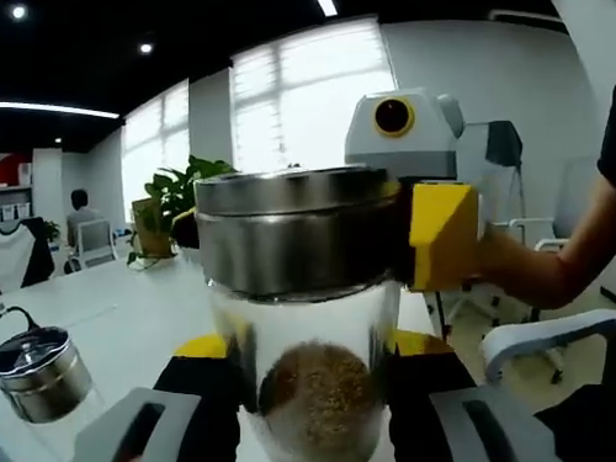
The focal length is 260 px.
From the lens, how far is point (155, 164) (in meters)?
3.045

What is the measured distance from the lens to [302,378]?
0.065m

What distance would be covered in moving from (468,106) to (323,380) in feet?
7.789

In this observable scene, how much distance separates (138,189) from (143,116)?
110.7 cm

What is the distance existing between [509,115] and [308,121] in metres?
1.876

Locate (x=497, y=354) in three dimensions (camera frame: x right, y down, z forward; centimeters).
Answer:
(26.1, 17.7, 26.0)

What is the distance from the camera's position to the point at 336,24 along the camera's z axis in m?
1.985

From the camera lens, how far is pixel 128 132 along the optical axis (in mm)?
3197

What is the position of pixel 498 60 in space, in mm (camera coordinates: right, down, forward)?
(1708, -1508, 1464)

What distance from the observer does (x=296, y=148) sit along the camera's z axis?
2.376m

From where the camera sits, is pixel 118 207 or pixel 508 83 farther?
pixel 118 207

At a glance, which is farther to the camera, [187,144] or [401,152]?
[187,144]

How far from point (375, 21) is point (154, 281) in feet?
9.023

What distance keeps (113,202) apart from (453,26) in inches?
205.79

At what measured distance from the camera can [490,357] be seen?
26.7 centimetres

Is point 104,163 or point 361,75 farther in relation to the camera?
point 104,163

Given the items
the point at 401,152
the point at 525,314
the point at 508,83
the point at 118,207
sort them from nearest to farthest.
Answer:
the point at 401,152
the point at 525,314
the point at 508,83
the point at 118,207

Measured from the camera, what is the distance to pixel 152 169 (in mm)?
3084

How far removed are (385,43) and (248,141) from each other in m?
1.686

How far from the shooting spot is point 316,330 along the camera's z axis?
6.2 centimetres

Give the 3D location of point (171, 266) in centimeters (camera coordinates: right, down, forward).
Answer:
(-44.8, 12.1, 76.5)

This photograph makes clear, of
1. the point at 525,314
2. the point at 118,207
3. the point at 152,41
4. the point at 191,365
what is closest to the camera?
the point at 191,365

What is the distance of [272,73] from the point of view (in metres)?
2.317
